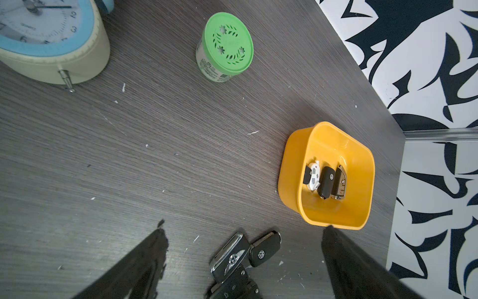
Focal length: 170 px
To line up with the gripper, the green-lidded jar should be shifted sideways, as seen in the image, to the right.
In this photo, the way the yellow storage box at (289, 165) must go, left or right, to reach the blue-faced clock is left.
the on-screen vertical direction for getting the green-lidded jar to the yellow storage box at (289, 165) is down
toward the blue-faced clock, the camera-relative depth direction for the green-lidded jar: closer
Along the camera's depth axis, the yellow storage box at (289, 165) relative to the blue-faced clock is farther.
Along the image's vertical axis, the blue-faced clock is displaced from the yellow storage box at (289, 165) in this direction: up.
